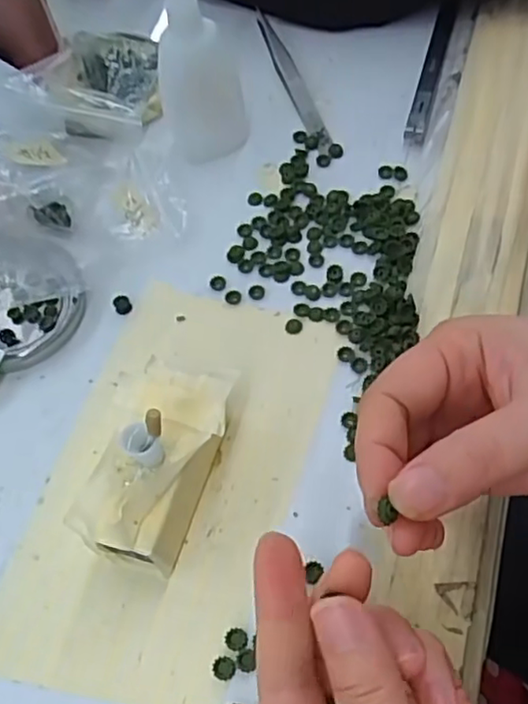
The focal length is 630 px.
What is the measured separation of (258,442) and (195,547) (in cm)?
5.5

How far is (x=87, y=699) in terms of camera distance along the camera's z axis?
23.5cm

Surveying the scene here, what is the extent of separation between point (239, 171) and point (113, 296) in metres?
0.10

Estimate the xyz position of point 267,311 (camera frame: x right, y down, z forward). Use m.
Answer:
(0.002, -0.019, 0.327)

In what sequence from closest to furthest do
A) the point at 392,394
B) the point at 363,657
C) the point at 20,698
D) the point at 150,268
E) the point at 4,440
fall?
the point at 363,657 < the point at 392,394 < the point at 20,698 < the point at 4,440 < the point at 150,268

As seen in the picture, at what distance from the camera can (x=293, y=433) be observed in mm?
288

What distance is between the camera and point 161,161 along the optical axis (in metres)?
0.38

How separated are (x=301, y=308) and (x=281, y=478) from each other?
0.299 feet

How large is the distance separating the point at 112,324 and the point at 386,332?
137 mm

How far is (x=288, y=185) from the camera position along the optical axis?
36.8 centimetres

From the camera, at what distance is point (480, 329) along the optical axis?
212 mm

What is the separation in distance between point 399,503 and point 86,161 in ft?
0.95

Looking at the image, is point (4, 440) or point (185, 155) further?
point (185, 155)

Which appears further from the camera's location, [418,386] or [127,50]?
[127,50]

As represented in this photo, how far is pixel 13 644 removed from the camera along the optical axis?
0.818 feet

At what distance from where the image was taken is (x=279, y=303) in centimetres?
32.8

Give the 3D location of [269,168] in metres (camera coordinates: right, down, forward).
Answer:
(0.004, -0.101, 0.380)

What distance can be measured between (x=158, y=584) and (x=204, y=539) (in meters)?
0.03

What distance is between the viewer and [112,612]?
0.827 ft

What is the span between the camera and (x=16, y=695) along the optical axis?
24.0 cm

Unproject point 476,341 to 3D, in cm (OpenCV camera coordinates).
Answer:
(7.0, -0.3, 20.8)

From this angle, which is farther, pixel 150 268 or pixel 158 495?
pixel 150 268

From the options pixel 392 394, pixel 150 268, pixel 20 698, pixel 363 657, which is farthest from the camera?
pixel 150 268
